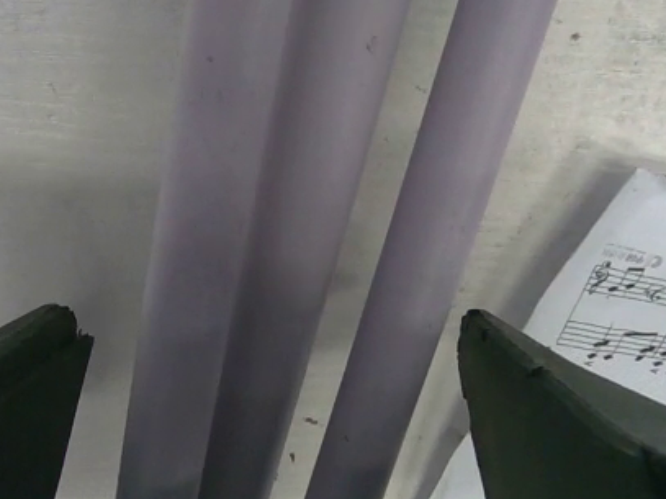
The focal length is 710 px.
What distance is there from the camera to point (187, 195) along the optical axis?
0.10 m

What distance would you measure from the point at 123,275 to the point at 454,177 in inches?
3.15

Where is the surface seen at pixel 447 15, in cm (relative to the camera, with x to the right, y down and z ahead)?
(2.3, -4.8, 14.6)

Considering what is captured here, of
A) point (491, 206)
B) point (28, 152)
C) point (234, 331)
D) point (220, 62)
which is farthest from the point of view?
point (491, 206)

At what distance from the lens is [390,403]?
0.383 feet

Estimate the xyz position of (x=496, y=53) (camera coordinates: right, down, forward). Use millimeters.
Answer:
(23, -28, 101)

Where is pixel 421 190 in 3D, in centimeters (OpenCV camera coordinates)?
(1.3, -0.9, 10.8)

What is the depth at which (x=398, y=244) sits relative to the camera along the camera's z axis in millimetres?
111

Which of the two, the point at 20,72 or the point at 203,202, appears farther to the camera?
the point at 20,72

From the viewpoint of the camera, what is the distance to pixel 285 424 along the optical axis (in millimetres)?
125

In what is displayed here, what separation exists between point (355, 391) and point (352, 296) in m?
0.05

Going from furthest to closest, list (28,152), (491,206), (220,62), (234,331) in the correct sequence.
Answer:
(491,206) > (28,152) > (234,331) > (220,62)

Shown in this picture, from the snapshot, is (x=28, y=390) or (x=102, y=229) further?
(x=102, y=229)

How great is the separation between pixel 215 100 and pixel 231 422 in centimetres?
5.5

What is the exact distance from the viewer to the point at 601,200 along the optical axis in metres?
0.17

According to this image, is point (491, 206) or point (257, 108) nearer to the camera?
point (257, 108)

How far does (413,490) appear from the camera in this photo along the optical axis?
196 mm

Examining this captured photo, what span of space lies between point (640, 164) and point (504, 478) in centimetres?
9.0

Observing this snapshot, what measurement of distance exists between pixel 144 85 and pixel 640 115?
11.1 cm

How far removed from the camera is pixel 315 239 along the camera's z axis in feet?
0.36

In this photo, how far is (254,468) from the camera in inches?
4.91

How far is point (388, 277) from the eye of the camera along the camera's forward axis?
0.11 m

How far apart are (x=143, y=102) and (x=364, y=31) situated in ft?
0.19
